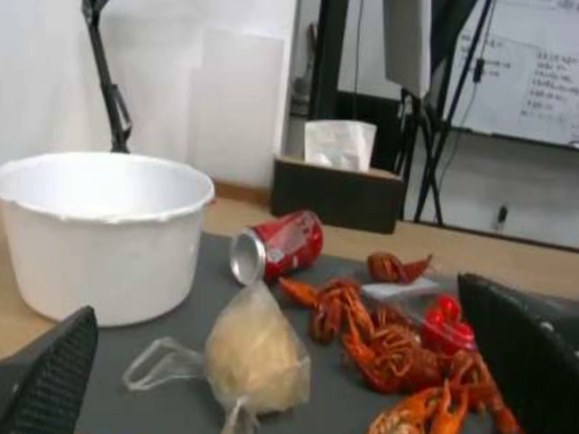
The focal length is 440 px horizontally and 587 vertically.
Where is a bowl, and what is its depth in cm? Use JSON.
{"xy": [101, 232], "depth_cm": 37.7}
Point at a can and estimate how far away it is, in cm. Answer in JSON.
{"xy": [279, 246], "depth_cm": 54.1}
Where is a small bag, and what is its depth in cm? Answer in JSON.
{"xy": [257, 356], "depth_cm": 32.5}
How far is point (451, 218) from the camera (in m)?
2.864
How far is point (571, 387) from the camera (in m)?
0.079
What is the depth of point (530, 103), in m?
2.448
